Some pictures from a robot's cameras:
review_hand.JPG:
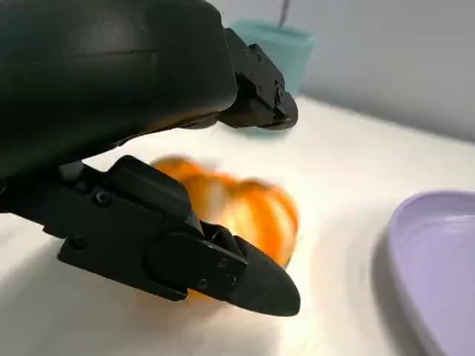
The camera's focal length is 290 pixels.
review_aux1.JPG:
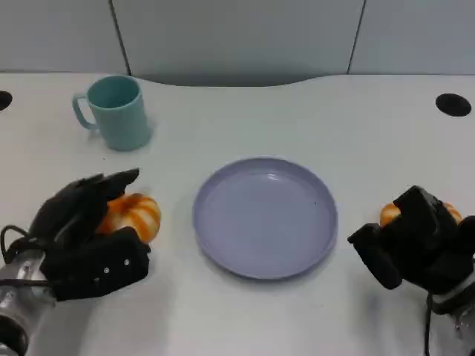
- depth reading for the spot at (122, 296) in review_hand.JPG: 0.184 m.
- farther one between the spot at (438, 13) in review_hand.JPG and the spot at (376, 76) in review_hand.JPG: The spot at (376, 76) in review_hand.JPG.
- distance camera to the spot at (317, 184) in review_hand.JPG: 0.334 m.
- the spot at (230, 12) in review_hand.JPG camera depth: 0.615 m.
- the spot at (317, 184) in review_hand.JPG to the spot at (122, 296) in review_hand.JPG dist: 0.231 m.
